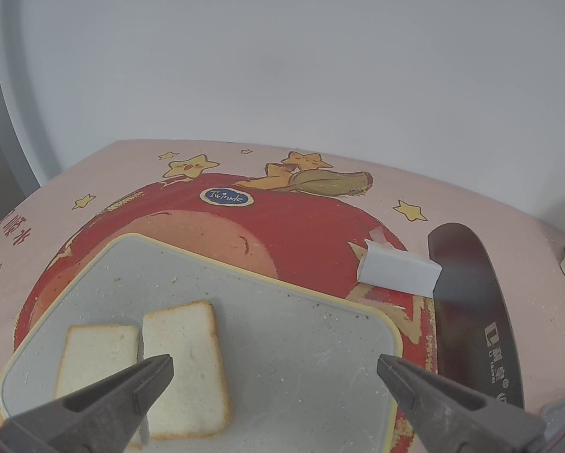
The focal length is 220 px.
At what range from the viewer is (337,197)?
0.25 meters

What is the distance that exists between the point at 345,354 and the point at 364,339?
17mm

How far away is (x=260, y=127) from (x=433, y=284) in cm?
34.6

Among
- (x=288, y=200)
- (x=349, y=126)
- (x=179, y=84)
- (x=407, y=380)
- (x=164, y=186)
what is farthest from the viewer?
(x=179, y=84)

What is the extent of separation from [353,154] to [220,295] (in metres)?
0.31

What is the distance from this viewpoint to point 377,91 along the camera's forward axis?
280mm

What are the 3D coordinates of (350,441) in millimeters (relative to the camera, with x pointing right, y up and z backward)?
(36, -107, -76)

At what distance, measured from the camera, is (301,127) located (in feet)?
1.14

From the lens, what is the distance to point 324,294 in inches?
5.84

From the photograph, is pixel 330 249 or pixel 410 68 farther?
pixel 410 68

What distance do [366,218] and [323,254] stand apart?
0.07 m

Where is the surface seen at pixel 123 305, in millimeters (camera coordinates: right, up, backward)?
(-117, -56, -131)

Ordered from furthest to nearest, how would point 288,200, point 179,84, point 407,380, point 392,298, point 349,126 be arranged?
point 179,84 → point 349,126 → point 288,200 → point 392,298 → point 407,380

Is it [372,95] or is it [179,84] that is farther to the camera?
[179,84]

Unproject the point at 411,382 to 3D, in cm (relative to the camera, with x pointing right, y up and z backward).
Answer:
(5.0, -5.8, -6.3)

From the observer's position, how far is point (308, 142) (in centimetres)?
36.0

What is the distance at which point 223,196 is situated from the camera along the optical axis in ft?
0.81

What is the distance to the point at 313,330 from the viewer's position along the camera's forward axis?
126 millimetres

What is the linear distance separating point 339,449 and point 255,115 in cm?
41.7

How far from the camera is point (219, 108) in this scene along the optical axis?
14.23 inches

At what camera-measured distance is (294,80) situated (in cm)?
30.5

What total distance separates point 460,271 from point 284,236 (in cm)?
14.1
